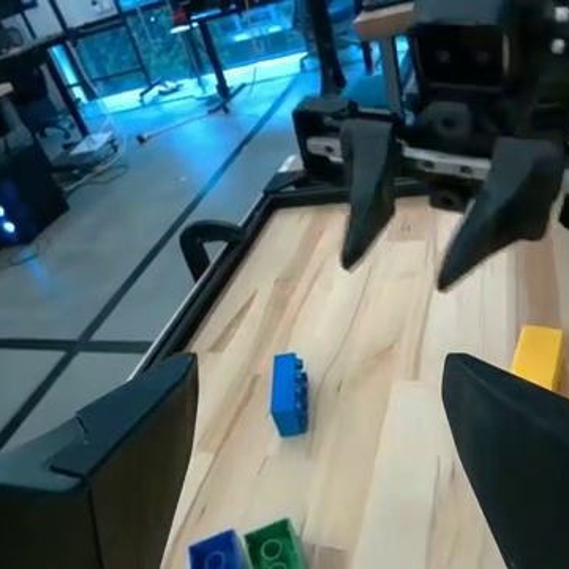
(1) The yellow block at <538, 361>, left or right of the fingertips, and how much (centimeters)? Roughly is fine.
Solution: 18 cm to the right to line up with the yellow block at <538, 361>.
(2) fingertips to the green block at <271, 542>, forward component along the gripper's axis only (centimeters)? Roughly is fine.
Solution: 16 cm.
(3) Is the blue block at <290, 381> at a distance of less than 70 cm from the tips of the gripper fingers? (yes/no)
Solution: yes
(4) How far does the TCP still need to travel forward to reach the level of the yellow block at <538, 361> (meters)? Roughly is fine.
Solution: 0.23 m more.
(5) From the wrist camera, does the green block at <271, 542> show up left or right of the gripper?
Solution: Left!
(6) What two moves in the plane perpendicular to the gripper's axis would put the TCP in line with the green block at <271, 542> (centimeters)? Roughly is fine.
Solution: To center the green block at <271, 542> on the tool axis, the gripper moves 1 cm to the left and 21 cm down.
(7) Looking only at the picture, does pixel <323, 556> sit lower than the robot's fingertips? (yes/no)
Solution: Yes.
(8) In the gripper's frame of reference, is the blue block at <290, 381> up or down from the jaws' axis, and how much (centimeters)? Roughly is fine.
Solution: The gripper's vertical error to the blue block at <290, 381>, expressed in its own frame, is 16 cm down.
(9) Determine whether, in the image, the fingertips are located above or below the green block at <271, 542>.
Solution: In the image, the fingertips are above the green block at <271, 542>.
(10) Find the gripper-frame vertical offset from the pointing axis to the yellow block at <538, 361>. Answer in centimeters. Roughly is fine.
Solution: The gripper's vertical error to the yellow block at <538, 361>, expressed in its own frame, is 12 cm down.
